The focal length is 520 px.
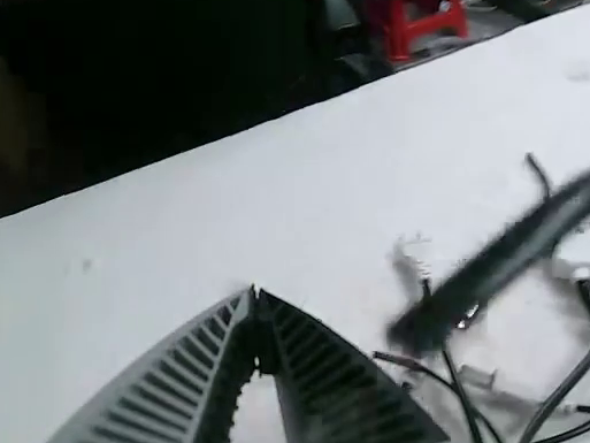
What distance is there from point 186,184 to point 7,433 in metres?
0.246

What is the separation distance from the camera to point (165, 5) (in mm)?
513

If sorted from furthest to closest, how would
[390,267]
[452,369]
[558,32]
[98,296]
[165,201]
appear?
[558,32], [165,201], [98,296], [390,267], [452,369]

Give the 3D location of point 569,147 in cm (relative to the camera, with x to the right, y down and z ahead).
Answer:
(21.0, -5.6, 40.1)

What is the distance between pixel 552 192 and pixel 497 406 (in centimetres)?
16.9

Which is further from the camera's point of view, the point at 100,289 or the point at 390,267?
the point at 100,289

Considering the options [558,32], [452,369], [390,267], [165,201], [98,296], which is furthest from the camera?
[558,32]

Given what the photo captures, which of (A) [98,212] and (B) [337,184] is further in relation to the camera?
(A) [98,212]

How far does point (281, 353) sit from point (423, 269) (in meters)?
0.249

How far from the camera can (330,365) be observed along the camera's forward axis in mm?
102

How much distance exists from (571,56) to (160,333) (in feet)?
1.455

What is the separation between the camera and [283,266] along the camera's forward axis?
1.256 ft

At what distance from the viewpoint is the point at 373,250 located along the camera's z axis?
0.372 m

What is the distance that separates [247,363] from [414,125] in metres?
0.393

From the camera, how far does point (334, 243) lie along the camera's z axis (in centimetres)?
38.7

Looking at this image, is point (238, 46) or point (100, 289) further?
point (238, 46)

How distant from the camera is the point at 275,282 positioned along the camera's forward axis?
372mm

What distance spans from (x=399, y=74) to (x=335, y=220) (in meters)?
0.226

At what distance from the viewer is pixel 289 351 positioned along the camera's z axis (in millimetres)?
108

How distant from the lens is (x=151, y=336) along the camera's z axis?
1.198 ft

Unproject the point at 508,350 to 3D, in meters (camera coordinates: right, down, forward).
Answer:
(0.118, 0.071, 0.292)

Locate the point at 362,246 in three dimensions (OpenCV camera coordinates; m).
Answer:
(0.049, 0.018, 0.378)

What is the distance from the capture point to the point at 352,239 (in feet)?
1.264
